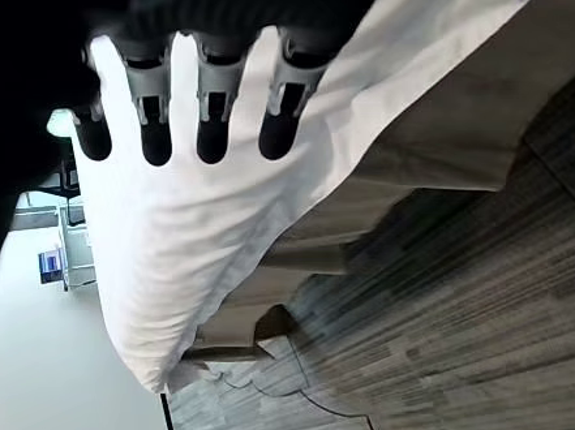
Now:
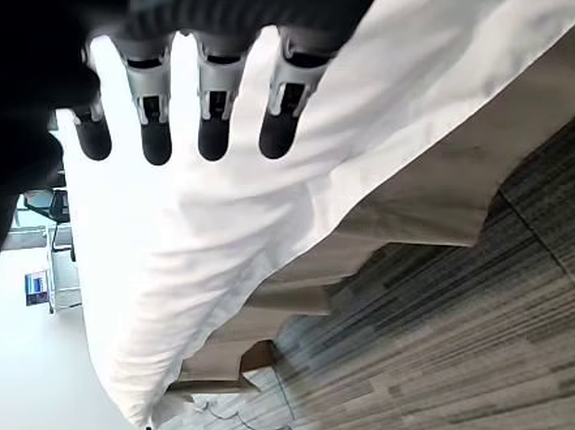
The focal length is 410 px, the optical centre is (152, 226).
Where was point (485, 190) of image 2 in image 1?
[514, 130]
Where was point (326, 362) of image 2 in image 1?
[342, 329]
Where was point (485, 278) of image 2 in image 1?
[509, 233]
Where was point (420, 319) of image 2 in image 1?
[440, 280]
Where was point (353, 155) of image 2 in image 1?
[376, 81]
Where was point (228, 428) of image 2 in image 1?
[243, 396]
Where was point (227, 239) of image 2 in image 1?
[241, 185]
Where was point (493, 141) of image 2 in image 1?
[523, 74]
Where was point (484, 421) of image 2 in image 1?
[506, 380]
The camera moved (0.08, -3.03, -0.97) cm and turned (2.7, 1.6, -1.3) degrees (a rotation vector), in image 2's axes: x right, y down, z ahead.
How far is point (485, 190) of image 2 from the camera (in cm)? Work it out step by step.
Match in image 1: (514, 130)
Lens distortion: small
Without the rotation = (514, 130) rotated by (-2.7, -1.6, 1.3) degrees = (493, 160)
Disparity in y = 160 − 190 = -30 px
Pixels from centre = 160 − 226 = -66 px
Depth = (focal length × move down − pixels from centre × move ahead) / disparity = (410 × (-3.03) − (-66) × (-0.97)) / (-30) = (-1242.3 − 64.02) / (-30) = -1306.32 / (-30) = 43.5 cm
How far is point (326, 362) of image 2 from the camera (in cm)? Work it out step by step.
Match in image 1: (342, 329)
Lens distortion: small
Without the rotation = (342, 329) rotated by (-2.7, -1.6, 1.3) degrees = (328, 353)
Disparity in y = 353 − 362 = -9 px, too small to triangulate
Depth ≈ 103.4 cm
